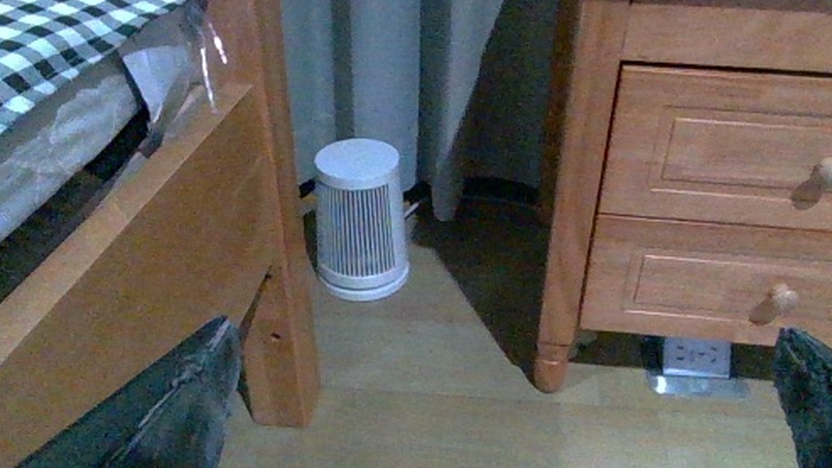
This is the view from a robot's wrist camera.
The range from the camera to the checked sheet near (24, 27) is thirty-two centimetres.
To be in line with the checked sheet near (24, 27), the fingertips should slide twenty-one centimetres to the left.
